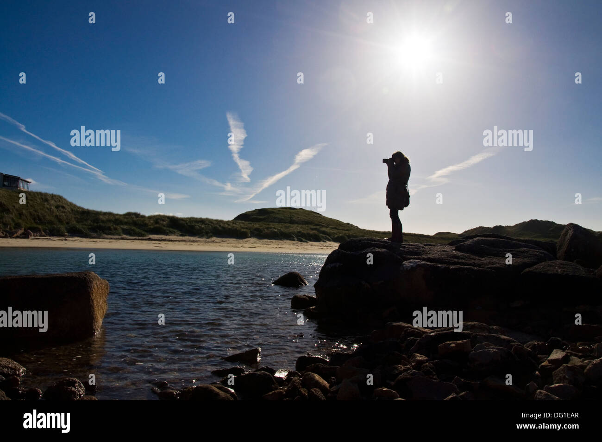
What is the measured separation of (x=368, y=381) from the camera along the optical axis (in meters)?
5.83

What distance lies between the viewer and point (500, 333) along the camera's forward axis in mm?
8047

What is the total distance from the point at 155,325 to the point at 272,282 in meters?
11.2

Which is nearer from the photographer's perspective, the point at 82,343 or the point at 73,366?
the point at 73,366

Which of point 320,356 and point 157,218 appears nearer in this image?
point 320,356

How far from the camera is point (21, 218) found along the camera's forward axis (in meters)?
39.2

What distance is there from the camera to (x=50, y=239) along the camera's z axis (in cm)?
3441

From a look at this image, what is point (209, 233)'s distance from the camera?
48781 millimetres

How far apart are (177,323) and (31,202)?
4348 cm

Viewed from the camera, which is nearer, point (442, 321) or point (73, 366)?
point (73, 366)

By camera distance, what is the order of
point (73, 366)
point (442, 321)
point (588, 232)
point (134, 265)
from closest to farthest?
point (73, 366) < point (442, 321) < point (588, 232) < point (134, 265)

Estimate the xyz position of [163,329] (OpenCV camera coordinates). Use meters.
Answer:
(-3.77, 2.97, 9.93)

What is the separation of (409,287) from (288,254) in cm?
3636

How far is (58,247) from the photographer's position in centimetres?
3097

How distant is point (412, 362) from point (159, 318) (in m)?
7.71

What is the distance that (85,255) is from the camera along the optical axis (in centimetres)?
2748

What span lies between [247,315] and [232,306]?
4.53 ft

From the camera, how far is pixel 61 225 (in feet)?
129

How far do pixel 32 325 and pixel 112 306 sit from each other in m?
4.09

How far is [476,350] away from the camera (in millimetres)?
6219

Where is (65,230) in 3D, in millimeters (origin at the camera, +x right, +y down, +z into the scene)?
(-25034, 987, 38562)

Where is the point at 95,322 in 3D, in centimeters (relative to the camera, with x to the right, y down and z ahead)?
(-520, 256, 917)
